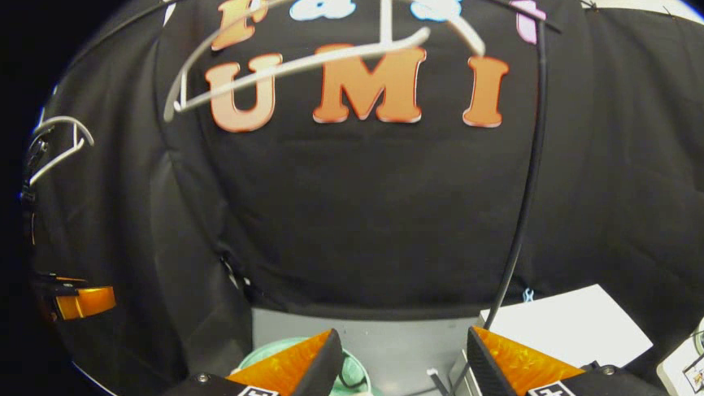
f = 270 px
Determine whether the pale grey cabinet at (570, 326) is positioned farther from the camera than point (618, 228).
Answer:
No
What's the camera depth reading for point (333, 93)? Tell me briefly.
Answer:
It's about 82.6 cm away.
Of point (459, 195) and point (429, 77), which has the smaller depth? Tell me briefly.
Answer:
Point (429, 77) is closer.
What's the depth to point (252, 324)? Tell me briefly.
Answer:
126.7 cm from the camera.
